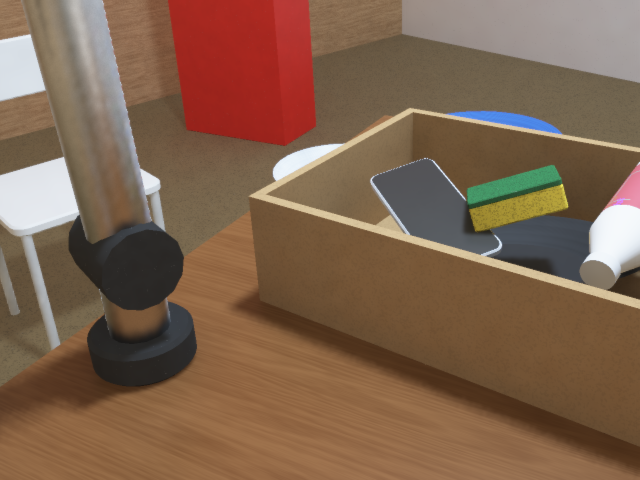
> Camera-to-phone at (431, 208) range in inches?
29.7
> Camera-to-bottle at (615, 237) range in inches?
25.3
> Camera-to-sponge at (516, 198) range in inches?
27.8
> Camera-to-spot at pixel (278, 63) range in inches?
137.3
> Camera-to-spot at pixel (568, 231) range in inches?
32.6
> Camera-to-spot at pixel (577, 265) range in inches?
29.7
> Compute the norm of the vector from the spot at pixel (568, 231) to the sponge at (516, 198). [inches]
6.1
